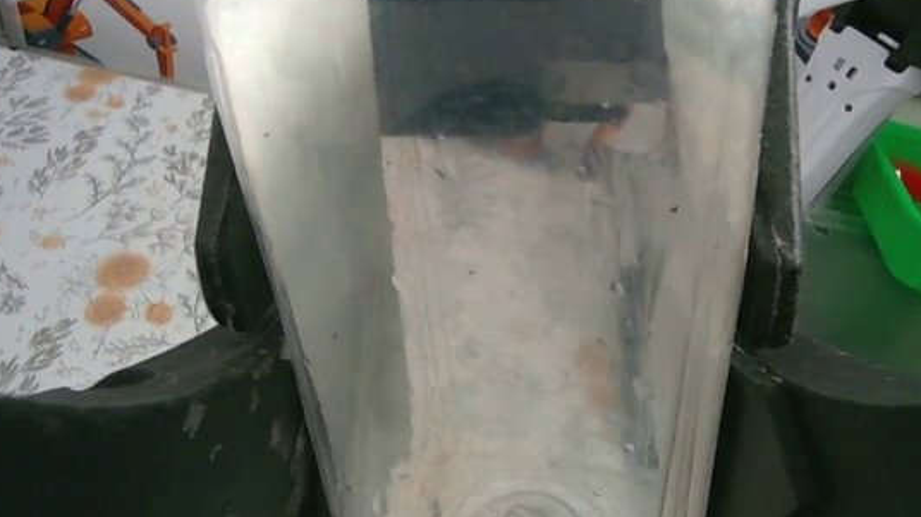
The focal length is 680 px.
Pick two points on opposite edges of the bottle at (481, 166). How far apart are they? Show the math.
Real size ≈ 5.9 cm
Edges: (237, 166), (756, 166)
Apparent size = 756 - 237 = 519 px
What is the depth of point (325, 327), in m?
0.082
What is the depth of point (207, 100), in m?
0.746
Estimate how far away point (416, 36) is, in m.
0.071
